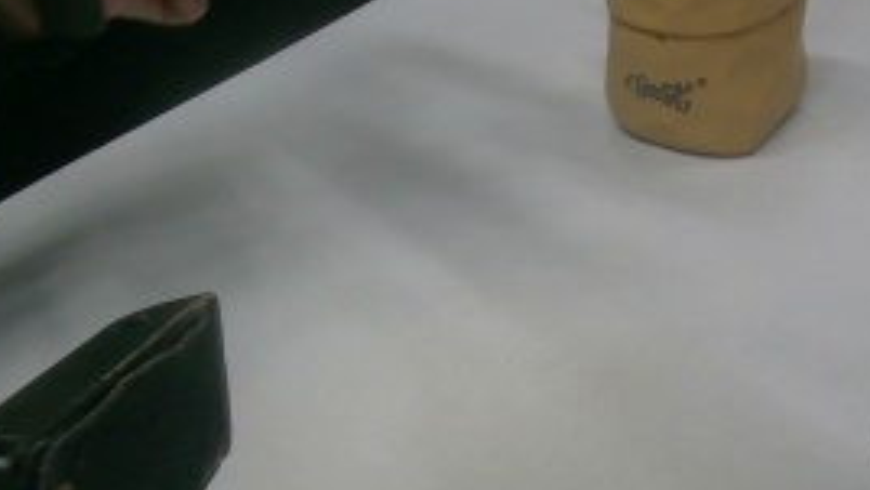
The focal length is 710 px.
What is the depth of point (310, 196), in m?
0.366
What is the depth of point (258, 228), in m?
0.356
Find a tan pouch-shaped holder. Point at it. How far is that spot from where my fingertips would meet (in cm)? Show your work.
Where the fingertips would meet: at (541, 326), depth: about 11.2 cm
Tan pouch-shaped holder: at (702, 43), depth: about 26.7 cm
Forward = object depth - fingertip depth = 26.7 - 11.2 = 15.5 cm
Right of the fingertips: about 7.3 cm
Down from the fingertips: about -9.8 cm
Distance = sqrt(forward^2 + right^2 + down^2) = sqrt(15.5^2 + 7.3^2 + (-9.8)^2) = 19.7 cm
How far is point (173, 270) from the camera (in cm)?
34.9
